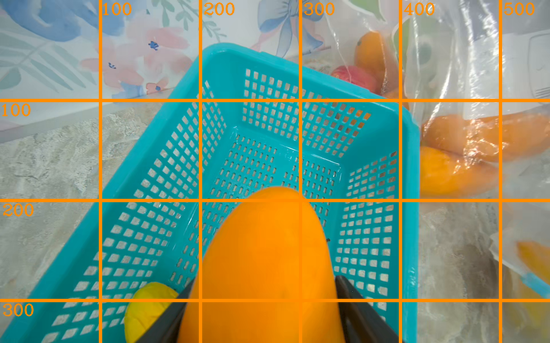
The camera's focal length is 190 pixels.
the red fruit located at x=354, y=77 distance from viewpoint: 10.9 inches
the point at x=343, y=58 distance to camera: 10.6 inches
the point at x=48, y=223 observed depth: 9.4 inches
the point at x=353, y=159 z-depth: 11.4 inches
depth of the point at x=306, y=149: 12.1 inches
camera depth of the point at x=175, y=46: 11.8 inches
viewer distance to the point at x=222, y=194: 10.6 inches
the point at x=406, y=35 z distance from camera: 8.3 inches
